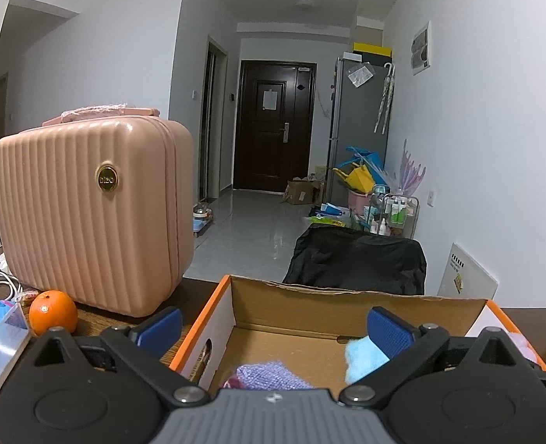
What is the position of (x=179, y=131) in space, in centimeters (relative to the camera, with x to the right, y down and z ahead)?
(-11.6, -11.2, 33.6)

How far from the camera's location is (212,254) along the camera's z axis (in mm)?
2351

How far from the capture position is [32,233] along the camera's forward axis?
286mm

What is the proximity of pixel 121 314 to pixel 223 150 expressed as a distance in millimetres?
3964

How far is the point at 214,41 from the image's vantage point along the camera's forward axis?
299.9cm

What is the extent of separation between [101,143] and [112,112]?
102 mm

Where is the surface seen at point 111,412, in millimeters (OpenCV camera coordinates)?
(-34, 39, 45)

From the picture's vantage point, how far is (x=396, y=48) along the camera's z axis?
226.6 cm

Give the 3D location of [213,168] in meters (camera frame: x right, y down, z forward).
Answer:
(-0.783, -0.708, 3.774)

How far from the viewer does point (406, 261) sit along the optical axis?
0.99 meters

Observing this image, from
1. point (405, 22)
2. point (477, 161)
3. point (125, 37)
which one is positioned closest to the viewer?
point (477, 161)

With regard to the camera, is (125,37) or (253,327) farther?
(125,37)

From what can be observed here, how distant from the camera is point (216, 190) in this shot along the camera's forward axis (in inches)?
153.57

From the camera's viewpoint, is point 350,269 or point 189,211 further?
point 350,269

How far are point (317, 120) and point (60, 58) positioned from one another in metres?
3.73

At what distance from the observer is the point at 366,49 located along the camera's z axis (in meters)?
2.50

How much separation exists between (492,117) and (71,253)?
1388 millimetres

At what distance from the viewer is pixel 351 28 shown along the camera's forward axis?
3.31 metres

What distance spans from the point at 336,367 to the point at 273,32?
467.8 cm

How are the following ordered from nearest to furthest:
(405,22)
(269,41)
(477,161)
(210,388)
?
(210,388) < (477,161) < (405,22) < (269,41)

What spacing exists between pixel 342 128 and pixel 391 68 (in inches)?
31.84

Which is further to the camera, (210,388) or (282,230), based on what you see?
(282,230)

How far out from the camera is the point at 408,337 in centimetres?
9.5
